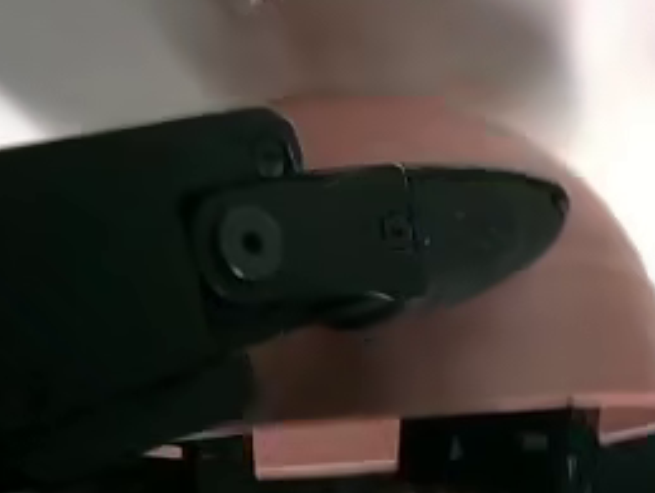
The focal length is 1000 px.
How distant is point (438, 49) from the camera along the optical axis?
22.1 centimetres

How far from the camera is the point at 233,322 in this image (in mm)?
90

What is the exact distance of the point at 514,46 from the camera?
21.9cm

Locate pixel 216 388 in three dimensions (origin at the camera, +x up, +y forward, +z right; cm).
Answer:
(-1.2, 8.8, -1.0)

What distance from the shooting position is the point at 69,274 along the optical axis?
3.20 inches

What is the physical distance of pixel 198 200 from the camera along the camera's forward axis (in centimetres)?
8.9

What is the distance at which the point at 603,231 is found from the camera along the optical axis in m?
0.14

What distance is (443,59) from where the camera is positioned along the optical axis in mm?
224

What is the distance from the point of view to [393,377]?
0.12 metres

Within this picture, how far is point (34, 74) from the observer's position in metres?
0.23
